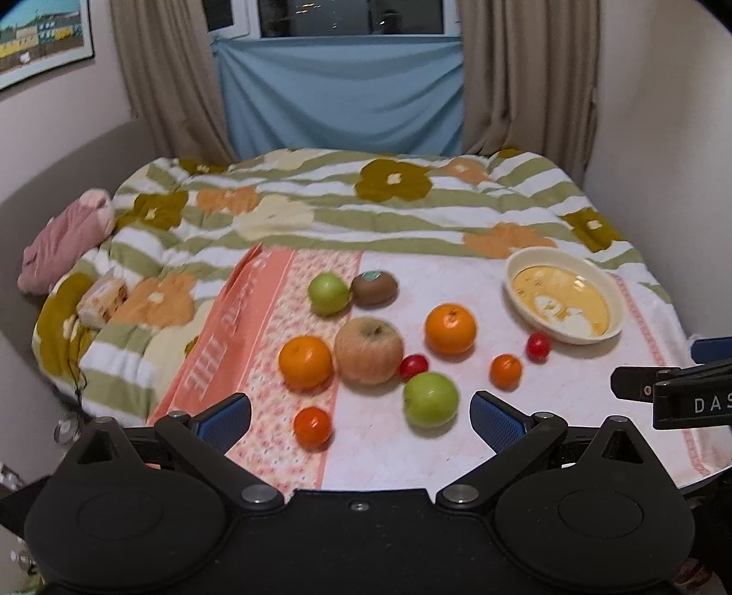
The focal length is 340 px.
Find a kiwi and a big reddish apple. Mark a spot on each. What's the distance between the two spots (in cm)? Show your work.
Kiwi: pixel (374, 289), depth ≈ 43.3 cm
Big reddish apple: pixel (368, 350), depth ≈ 32.5 cm
Offset across the image ≈ 6.9 cm
Depth offset = 43.3 - 32.5 = 10.8 cm
Straight-line distance = √(offset across the image² + depth offset²) = √(6.9² + 10.8²) = 12.8 cm
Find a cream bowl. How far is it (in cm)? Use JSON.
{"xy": [522, 266], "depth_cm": 48.0}
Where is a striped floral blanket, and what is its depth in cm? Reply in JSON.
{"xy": [320, 215], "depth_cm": 95.1}
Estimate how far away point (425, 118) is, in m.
1.39
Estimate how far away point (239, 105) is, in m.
1.35
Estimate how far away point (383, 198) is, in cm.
101.8
